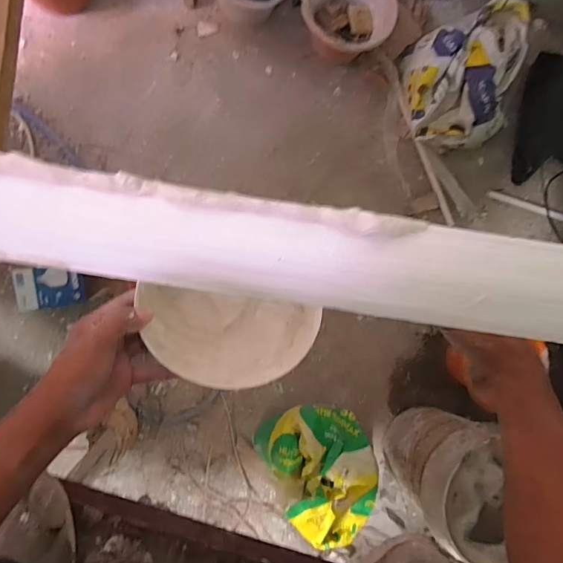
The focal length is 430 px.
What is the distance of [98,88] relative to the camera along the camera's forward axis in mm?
1250

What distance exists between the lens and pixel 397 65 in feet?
4.329

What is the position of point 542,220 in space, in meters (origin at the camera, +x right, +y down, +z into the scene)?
(0.833, -0.196, 1.396)

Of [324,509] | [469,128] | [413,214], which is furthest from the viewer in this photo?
[413,214]

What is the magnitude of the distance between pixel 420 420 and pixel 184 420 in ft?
2.116

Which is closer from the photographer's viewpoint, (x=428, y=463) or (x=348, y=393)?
(x=428, y=463)

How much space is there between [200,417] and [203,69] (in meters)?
1.022

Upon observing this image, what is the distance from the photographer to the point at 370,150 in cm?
133.6

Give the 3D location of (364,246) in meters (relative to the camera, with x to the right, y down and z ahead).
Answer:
(0.057, -0.024, 0.298)

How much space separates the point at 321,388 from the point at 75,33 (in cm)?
126.7

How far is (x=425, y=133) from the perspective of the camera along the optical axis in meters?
1.226

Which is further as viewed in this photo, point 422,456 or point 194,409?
point 194,409

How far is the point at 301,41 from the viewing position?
1.318 m

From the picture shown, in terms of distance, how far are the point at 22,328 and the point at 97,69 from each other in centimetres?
77.8

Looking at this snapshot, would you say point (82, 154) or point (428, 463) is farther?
point (82, 154)

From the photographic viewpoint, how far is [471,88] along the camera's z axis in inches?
45.08

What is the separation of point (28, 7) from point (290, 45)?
74.7 centimetres

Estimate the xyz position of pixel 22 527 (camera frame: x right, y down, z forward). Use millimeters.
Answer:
(-259, 246, 417)

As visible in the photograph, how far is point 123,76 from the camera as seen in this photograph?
1.260m

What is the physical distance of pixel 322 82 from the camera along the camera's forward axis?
1320 millimetres

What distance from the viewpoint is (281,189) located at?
51.20 inches

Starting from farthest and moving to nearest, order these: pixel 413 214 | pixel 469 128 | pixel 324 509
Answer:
pixel 413 214
pixel 469 128
pixel 324 509

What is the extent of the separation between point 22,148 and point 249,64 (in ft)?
2.290
